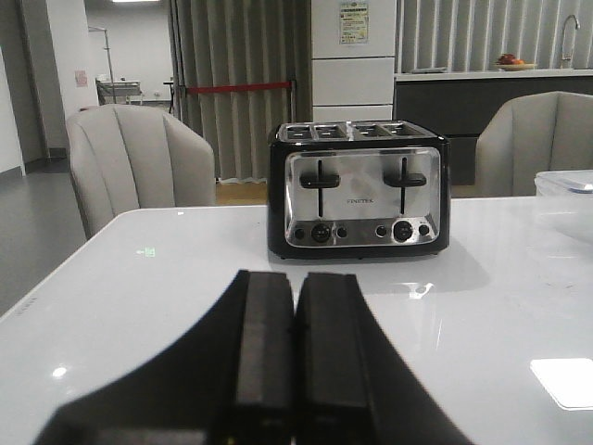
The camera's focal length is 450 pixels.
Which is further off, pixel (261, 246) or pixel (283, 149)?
pixel (261, 246)
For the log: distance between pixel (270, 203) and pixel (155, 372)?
22.2 in
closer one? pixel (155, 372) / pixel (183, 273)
pixel (155, 372)
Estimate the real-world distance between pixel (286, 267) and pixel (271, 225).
2.5 in
